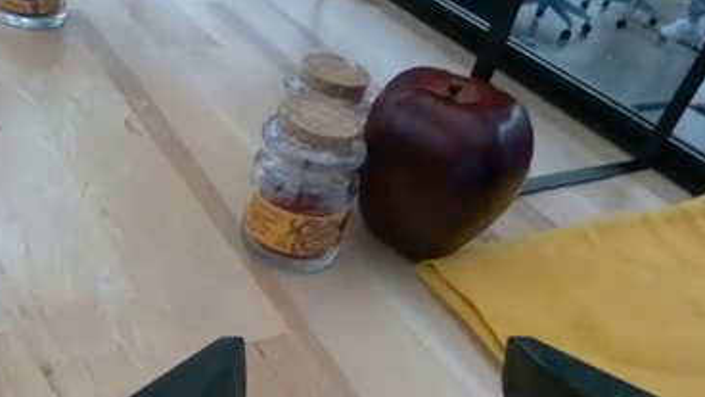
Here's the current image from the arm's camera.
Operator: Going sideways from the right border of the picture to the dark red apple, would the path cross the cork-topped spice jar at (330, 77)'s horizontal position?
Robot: no
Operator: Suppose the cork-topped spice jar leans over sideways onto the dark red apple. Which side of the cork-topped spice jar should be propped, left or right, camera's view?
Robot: right
